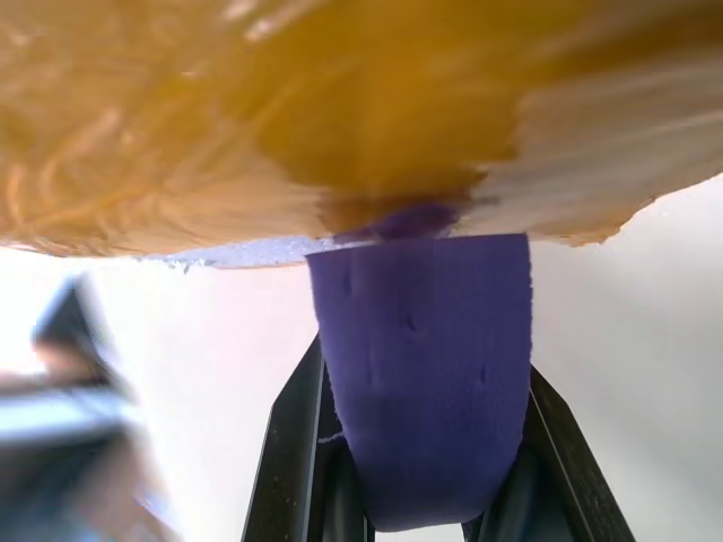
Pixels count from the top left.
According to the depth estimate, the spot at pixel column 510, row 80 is 0.05 m from the camera.
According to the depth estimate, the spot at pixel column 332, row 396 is 0.06 m from the camera.
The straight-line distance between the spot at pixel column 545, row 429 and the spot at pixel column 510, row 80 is 0.05 m.
